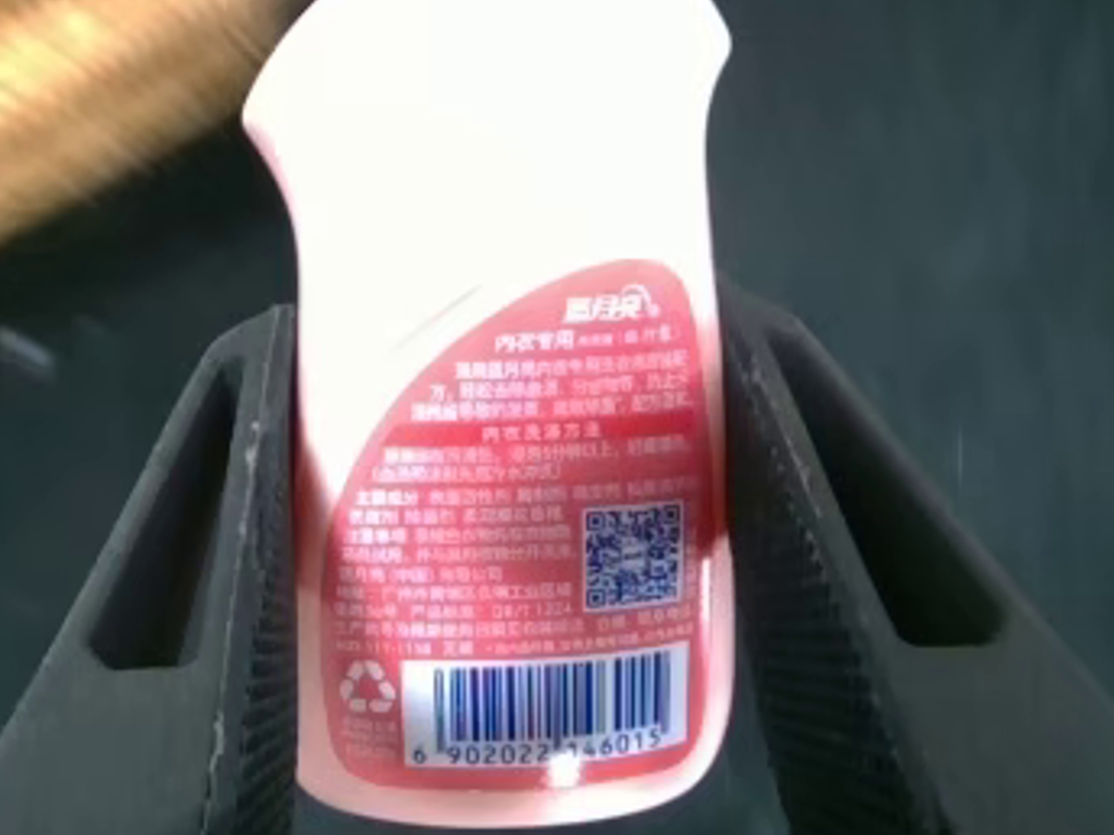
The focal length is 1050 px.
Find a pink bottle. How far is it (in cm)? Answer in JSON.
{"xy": [477, 111], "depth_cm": 9.8}
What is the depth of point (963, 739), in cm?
7.0
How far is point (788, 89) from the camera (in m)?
0.265
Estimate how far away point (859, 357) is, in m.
0.265
